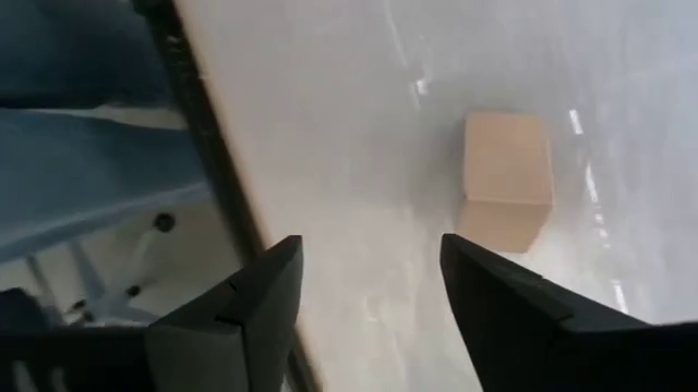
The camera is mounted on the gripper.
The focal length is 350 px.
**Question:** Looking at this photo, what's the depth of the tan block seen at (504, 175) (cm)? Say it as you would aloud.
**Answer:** Thirteen centimetres

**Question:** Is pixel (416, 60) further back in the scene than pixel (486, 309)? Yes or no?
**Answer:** Yes

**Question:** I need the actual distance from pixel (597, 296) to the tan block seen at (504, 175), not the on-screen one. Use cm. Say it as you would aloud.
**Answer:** Eight centimetres

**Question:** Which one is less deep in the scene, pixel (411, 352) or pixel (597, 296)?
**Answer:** Pixel (597, 296)

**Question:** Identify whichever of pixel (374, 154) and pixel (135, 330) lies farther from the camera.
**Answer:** Pixel (374, 154)

